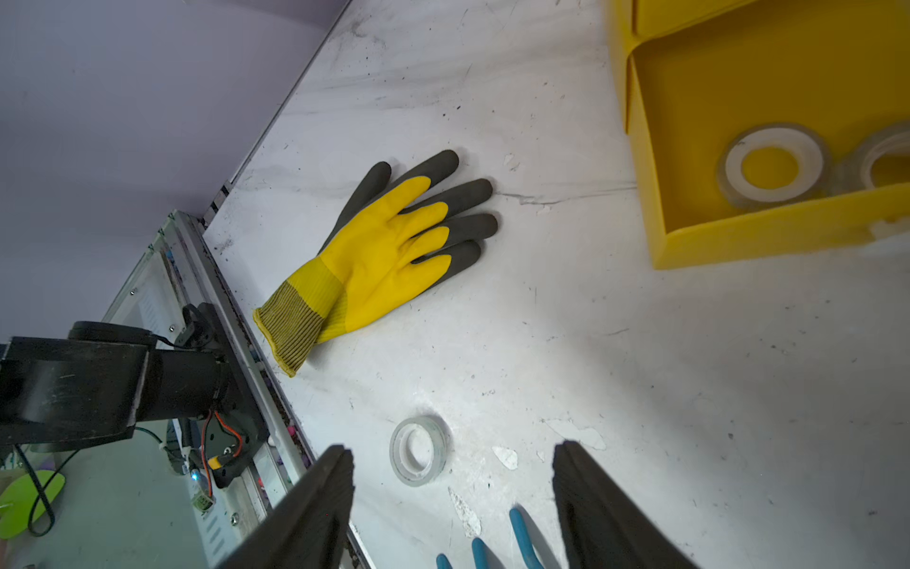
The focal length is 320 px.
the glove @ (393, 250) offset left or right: 49 millimeters left
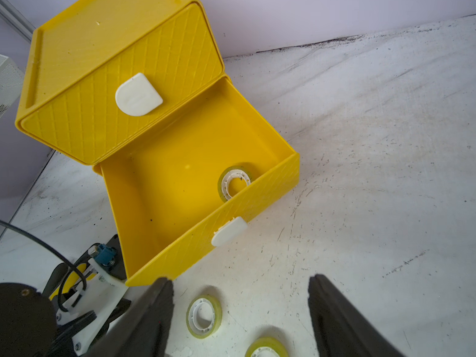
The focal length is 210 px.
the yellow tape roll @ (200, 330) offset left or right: 48 millimeters left
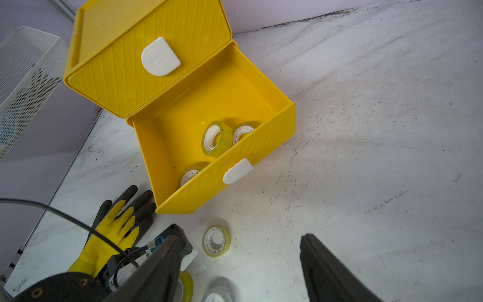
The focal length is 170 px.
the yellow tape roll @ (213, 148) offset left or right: 35 millimeters left
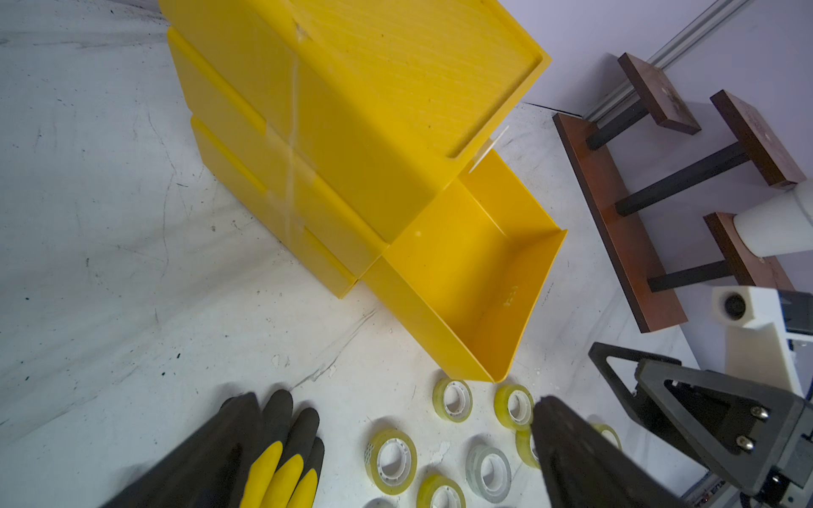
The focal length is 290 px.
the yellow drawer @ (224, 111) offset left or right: 121 millimeters left
